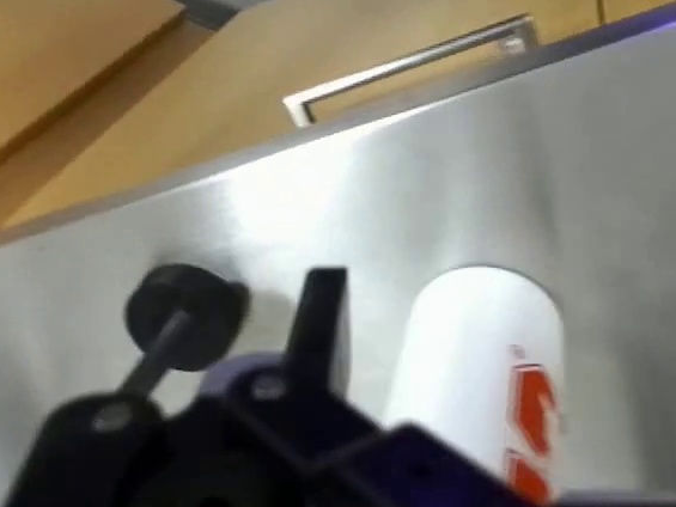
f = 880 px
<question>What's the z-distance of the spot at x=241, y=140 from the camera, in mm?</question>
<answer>approx. 656mm</answer>
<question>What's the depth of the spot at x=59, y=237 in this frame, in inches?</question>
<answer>approx. 22in</answer>
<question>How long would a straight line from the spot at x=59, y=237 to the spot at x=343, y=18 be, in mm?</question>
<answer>approx. 440mm</answer>
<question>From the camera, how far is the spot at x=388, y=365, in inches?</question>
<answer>approx. 22in</answer>
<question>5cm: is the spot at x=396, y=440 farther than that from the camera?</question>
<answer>yes</answer>
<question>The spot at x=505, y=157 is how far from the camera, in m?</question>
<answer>approx. 0.46m</answer>
